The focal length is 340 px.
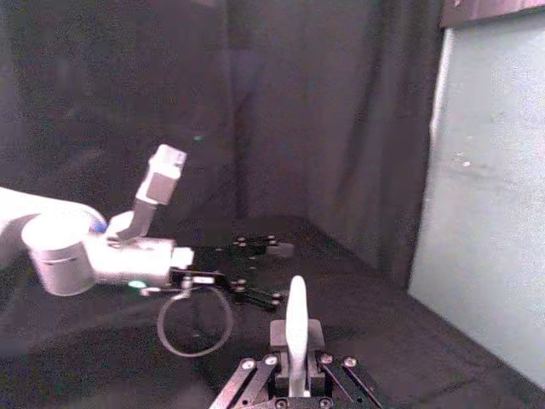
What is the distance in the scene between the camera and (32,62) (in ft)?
2.136

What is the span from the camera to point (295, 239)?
777mm

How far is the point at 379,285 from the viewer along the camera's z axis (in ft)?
1.945

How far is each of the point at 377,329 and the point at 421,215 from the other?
0.489m

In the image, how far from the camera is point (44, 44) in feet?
2.116

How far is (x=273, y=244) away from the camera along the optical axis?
17.87 inches

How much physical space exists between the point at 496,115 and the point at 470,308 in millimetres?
450

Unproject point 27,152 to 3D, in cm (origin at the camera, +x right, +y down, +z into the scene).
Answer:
(-51.9, -11.1, 70.5)

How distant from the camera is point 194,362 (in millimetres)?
413

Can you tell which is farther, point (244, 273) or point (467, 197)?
point (467, 197)

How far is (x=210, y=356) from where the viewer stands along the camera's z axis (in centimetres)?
42.3

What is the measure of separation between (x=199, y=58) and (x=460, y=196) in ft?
2.229

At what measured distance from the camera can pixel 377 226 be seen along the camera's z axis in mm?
934

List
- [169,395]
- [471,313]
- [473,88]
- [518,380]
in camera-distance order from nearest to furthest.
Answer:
1. [169,395]
2. [518,380]
3. [473,88]
4. [471,313]

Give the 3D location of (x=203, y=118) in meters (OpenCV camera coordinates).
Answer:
(-0.158, -0.200, 0.767)

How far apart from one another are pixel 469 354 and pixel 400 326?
0.091 meters

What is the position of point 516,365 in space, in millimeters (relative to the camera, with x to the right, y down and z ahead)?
(525, 346, 715)

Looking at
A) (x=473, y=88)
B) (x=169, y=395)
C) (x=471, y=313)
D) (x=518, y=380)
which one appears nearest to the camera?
(x=169, y=395)

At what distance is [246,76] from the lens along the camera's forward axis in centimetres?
76.2

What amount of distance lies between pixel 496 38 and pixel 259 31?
49.3cm

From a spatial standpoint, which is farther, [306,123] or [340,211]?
[340,211]

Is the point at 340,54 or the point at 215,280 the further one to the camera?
the point at 340,54

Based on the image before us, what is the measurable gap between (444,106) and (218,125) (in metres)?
0.547
